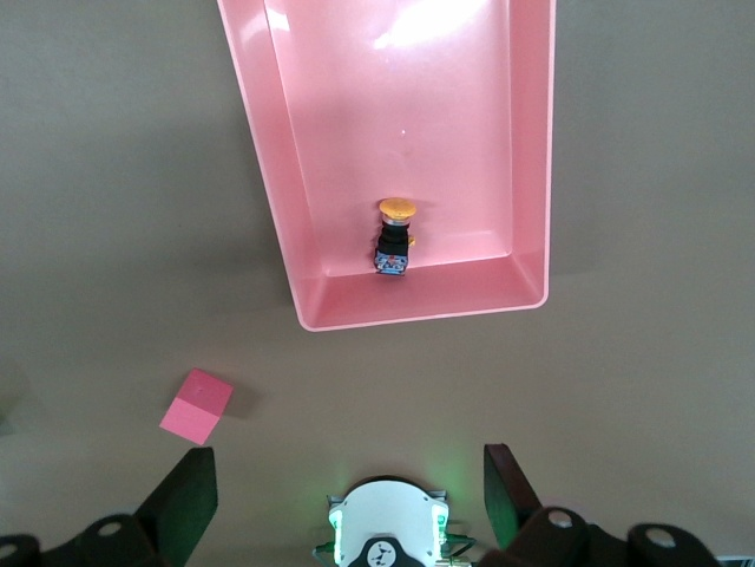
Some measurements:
The side-to-side move that centers the gripper on the pink tray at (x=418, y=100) is 5 cm right.
The gripper's remaining advance to be level with the pink tray is 30 cm.
